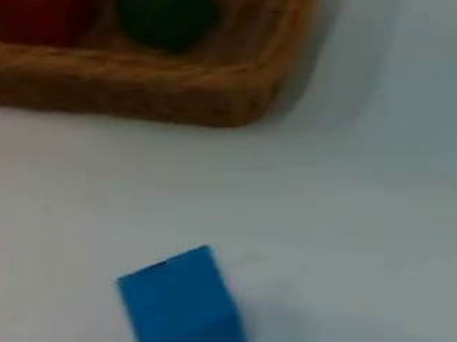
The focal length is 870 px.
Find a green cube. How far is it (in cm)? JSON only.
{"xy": [165, 0], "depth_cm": 58.4}
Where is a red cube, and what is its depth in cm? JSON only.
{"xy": [40, 3], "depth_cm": 58.7}
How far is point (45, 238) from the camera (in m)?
0.528
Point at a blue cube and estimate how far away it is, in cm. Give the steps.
Position in the image: (184, 315)
Edges: (138, 341), (233, 303)
Span in the image = sqrt((233 - 138)**2 + (341 - 303)**2) = 102 px
Real span ~ 4.8 cm
Depth = focal length * real span / span in the image = 870 * 4.8 / 102 = 40.9 cm
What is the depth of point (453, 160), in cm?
55.0
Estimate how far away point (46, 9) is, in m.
0.592
